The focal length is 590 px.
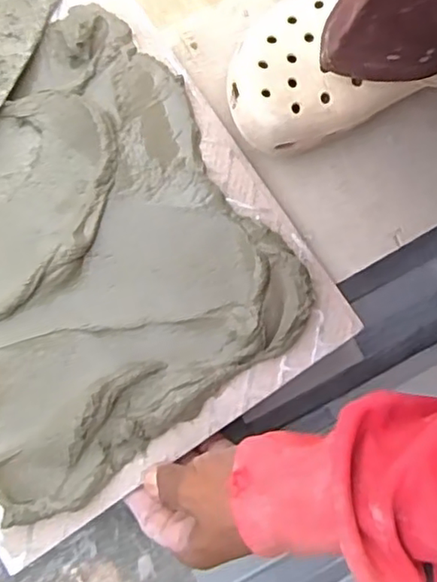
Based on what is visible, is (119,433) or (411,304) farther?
(411,304)

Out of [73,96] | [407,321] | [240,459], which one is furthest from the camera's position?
[407,321]

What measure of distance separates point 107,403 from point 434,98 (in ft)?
1.098

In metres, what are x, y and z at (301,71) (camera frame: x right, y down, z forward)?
(0.059, -0.157, 0.399)

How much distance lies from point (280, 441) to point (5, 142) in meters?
0.286

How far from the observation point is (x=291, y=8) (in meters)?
0.412

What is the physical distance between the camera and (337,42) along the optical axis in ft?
1.088

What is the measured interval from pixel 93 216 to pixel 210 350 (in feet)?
0.415

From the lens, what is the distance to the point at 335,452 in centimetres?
34.3

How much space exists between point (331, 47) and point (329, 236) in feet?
0.495

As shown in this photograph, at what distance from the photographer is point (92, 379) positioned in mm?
433

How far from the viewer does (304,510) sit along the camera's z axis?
0.342 metres

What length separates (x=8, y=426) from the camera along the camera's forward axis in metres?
0.428

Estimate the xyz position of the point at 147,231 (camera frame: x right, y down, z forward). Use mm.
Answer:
(-52, -46, 430)

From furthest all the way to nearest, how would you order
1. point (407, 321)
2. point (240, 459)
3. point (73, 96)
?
point (407, 321) → point (73, 96) → point (240, 459)

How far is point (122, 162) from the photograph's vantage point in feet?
1.380

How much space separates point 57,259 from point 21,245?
38 millimetres

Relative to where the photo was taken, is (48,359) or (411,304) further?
(411,304)

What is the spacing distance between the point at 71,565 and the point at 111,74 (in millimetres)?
393

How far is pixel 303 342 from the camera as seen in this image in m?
0.438

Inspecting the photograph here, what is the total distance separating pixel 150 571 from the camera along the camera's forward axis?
51.9cm

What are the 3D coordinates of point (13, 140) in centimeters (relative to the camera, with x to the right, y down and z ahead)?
(-15.5, -11.5, 42.8)

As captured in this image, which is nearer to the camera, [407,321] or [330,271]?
[330,271]
